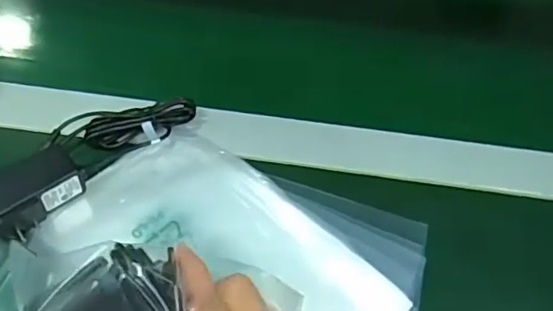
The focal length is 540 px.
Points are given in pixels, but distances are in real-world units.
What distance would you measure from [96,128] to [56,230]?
0.093 meters

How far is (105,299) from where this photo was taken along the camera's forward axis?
22.7 centimetres

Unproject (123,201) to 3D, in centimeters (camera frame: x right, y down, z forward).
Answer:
(-11.3, 3.4, 39.0)

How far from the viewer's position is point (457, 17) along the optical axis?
130.4 centimetres

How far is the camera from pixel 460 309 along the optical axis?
0.502 meters

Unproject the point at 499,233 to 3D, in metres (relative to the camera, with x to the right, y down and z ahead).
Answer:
(0.189, 0.066, 0.490)

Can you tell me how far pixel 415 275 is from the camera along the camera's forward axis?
40.6 centimetres

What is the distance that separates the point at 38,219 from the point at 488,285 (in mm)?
375

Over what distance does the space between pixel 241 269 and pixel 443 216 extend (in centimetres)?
24.3

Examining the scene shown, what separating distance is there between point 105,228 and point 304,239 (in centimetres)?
14.1

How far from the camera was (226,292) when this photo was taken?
10.21 inches

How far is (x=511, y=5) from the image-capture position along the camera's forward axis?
119.7 cm

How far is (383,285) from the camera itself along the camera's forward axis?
1.214ft

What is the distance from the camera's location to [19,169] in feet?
1.269

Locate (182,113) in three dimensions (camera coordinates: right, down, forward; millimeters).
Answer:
(-81, -35, 458)

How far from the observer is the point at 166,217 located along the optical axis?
376mm
